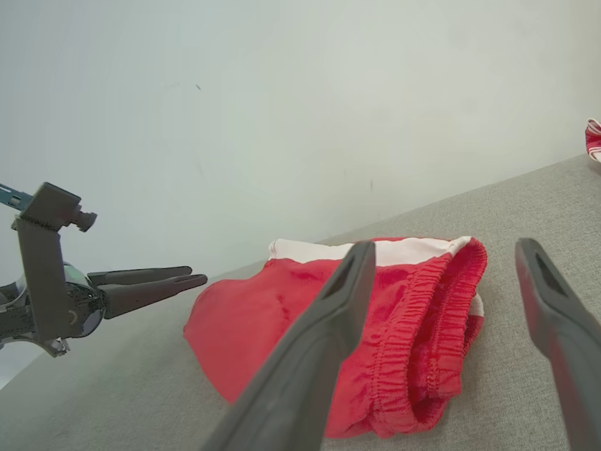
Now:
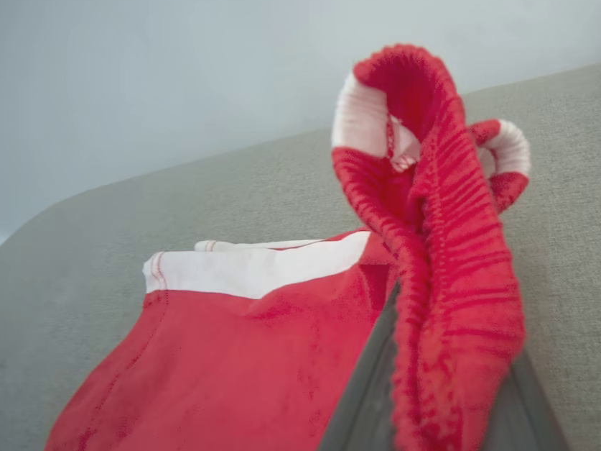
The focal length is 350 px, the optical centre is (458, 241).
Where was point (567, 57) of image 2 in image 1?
[537, 166]
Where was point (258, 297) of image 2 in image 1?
hidden
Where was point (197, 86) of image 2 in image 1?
[244, 212]
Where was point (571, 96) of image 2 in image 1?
[543, 179]
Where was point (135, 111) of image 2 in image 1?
[185, 236]
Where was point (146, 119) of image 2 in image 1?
[193, 242]
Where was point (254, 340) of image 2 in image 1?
hidden
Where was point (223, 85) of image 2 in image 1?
[266, 210]
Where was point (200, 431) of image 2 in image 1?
hidden
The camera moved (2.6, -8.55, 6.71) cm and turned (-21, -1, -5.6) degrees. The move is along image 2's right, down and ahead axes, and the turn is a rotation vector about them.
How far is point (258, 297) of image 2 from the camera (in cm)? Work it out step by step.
Match in image 1: hidden, so can't triangulate
Depth ≈ 22.0 cm
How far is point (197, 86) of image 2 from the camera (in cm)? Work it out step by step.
Match in image 1: (244, 212)
Lens distortion: too large to triangulate
Depth ≈ 51.8 cm
